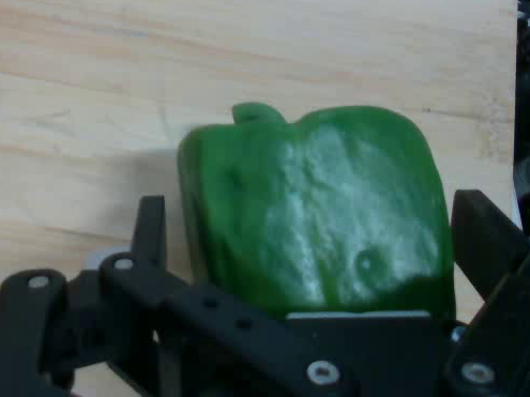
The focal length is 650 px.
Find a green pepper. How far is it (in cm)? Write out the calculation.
Position in the image: (317, 214)
Endpoints: (183, 210), (445, 211)
Size in the image = sqrt((445 - 183)**2 + (211 - 210)**2) = 262 px
Real size ~ 6.9 cm
Depth = focal length * real size / size in the image = 650 * 6.9 / 262 = 17.1 cm
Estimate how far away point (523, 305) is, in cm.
11.0
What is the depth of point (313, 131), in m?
0.167
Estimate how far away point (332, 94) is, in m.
0.228
